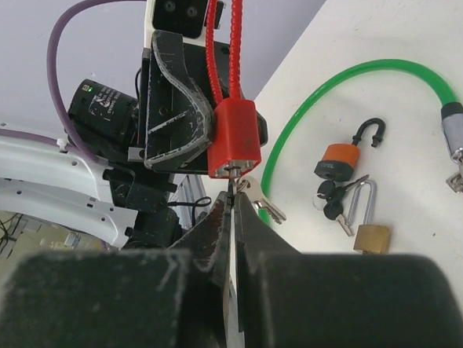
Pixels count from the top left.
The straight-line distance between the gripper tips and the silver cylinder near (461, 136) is 217mm.
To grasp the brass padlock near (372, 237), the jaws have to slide right.
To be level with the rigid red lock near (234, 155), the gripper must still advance 5mm.
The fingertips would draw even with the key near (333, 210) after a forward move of 95mm.
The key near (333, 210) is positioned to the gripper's right.
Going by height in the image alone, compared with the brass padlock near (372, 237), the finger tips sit higher.
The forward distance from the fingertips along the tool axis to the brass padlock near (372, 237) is 44mm.
